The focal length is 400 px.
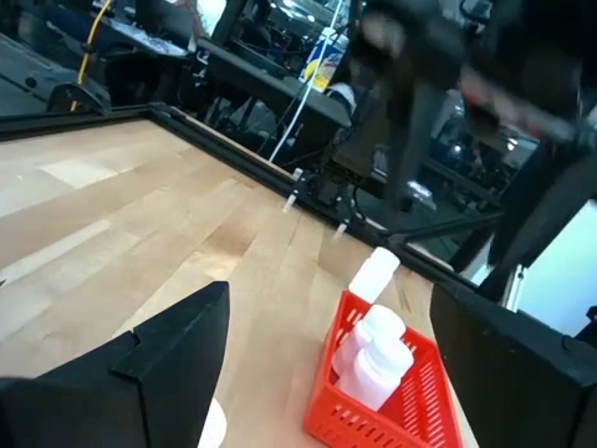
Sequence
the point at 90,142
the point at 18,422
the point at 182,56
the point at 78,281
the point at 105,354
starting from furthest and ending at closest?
1. the point at 182,56
2. the point at 90,142
3. the point at 78,281
4. the point at 105,354
5. the point at 18,422

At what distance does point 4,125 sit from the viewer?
45.0 centimetres

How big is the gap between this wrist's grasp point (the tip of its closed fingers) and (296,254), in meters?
0.483

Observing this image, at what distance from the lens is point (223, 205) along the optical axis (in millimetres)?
607

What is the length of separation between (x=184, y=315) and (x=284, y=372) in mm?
302

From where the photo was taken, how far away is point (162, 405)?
0.065 meters

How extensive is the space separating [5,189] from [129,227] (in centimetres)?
11.8

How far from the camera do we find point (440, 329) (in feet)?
0.319

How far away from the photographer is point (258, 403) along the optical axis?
1.024 feet

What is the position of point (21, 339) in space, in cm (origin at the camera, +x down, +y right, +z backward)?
(7.5, -18.0, -25.3)

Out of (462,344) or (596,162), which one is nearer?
(462,344)

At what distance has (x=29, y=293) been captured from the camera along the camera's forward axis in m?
0.286

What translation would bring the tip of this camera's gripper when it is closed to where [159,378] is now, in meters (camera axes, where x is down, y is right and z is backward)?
(0.005, -0.029, 0.046)

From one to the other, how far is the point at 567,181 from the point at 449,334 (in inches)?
6.17

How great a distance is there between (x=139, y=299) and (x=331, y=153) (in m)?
0.484

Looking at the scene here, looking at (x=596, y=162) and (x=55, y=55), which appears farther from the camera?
(x=55, y=55)

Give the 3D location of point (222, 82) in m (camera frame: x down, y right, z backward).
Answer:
(-0.405, -0.220, -1.151)

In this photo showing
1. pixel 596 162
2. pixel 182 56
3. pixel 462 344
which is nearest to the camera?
pixel 462 344

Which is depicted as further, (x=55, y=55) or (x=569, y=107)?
(x=55, y=55)

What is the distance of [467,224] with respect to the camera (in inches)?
30.39

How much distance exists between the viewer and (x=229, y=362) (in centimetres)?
33.3

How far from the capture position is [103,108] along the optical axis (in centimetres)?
62.1

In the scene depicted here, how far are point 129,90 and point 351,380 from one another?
9.029 feet

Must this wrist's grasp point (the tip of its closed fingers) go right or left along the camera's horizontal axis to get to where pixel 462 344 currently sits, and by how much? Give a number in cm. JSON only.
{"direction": "right", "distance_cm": 2.9}

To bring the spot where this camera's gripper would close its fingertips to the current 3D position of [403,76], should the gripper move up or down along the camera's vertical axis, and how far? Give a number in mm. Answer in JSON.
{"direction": "up", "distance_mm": 96}

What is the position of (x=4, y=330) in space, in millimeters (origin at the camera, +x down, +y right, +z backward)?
(69, -191, -252)

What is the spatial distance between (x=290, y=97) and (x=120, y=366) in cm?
111.3
